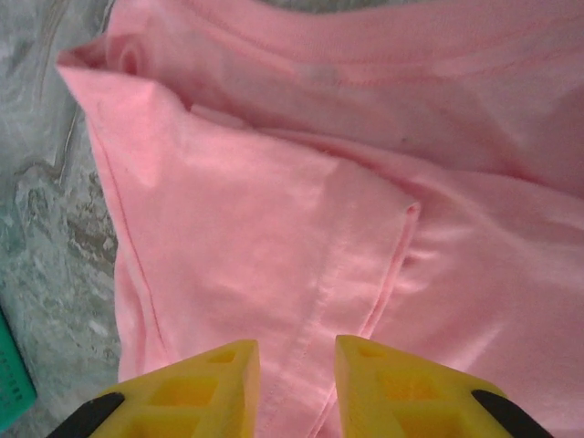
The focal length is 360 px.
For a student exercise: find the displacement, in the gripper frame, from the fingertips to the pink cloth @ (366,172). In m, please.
0.025 metres right; 0.033 metres up; 0.050 metres forward.
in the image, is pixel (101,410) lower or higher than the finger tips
Lower.
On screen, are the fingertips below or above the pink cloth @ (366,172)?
Below.
